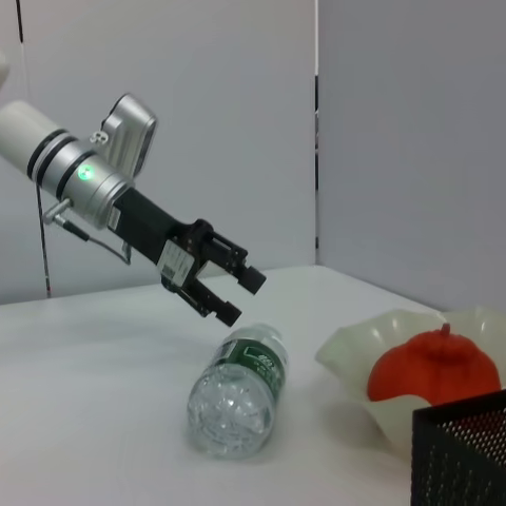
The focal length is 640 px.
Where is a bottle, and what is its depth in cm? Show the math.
Position in the image: (240, 390)
Edges: (197, 380), (278, 400)
Size in the image = √((278 - 197)² + (400 - 380)²) = 83 px
Real size ≈ 5.9 cm
Distance = focal length · real size / size in the image = 640 · 5.9 / 83 = 45.5 cm
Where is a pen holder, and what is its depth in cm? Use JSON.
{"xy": [462, 453], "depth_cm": 24.0}
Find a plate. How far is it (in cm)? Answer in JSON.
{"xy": [351, 357], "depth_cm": 48.7}
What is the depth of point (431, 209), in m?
0.726
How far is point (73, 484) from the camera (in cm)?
42.0
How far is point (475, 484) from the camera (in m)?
0.235
